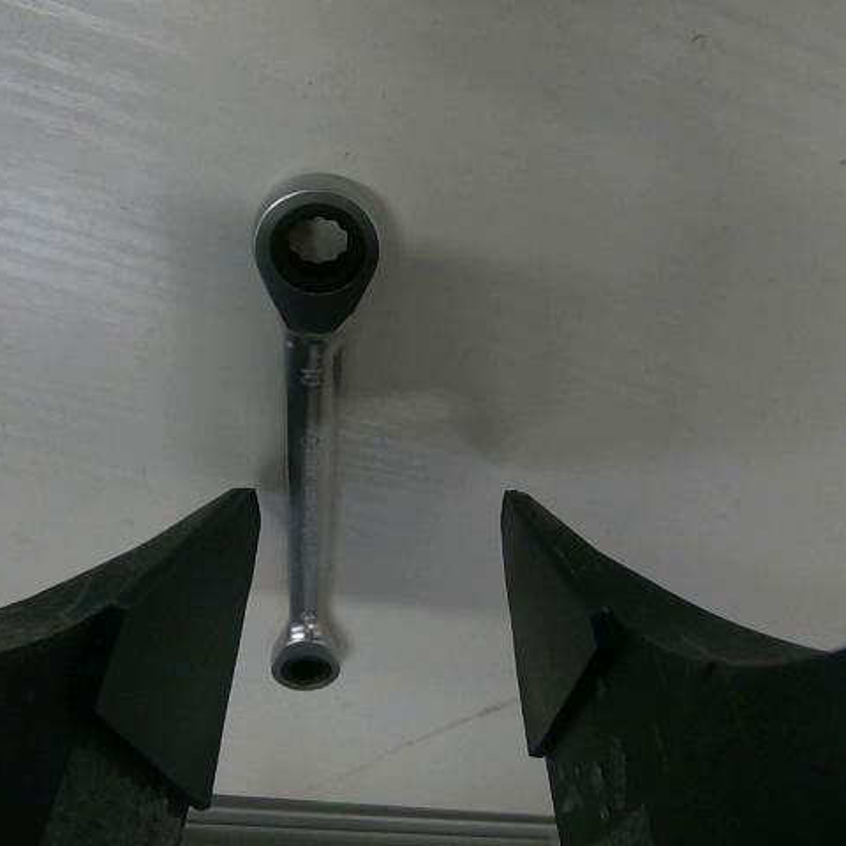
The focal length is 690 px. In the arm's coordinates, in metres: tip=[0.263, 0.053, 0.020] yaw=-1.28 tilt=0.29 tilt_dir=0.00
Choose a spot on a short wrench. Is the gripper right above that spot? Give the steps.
Short wrench: pixel (304, 443)
Where the gripper would land: (374, 481)
Offset right in the picture ~ -0.014 m
Offset up in the picture ~ 0.015 m
Picture right, in the arm's axes = (cos(yaw), sin(yaw)) = (cos(-1.28), sin(-1.28)) = (0.287, -0.958)
Picture up, in the arm's axes = (-sin(yaw), cos(yaw)) = (0.958, 0.287)
Move = offset right * picture right + offset up * picture up = -0.014 * (0.287, -0.958) + 0.015 * (0.958, 0.287) = (0.010, 0.018) m
New position = tip + move = (0.263, 0.053) + (0.010, 0.018) = (0.273, 0.071) m
Distance to move = sqrt(0.010**2 + 0.018**2) = 0.021 m
Lined up (within 0.02 m)? 0.021 >= 0.02, so no
